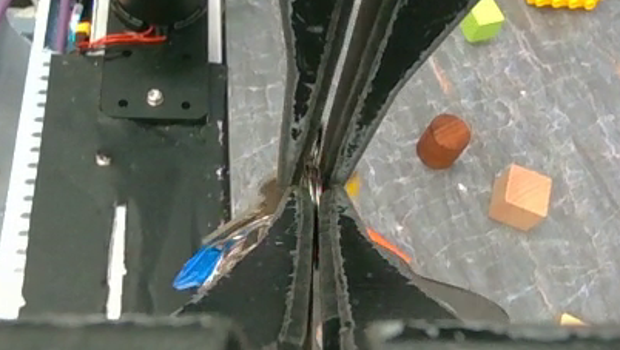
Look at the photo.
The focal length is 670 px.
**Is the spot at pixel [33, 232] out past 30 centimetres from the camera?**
yes

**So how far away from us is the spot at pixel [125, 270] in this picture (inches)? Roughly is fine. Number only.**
16

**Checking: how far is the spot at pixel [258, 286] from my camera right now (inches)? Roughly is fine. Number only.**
4

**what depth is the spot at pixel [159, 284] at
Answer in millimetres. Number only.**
395

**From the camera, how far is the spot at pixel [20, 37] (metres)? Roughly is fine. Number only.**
0.45

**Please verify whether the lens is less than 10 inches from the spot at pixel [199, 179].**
no

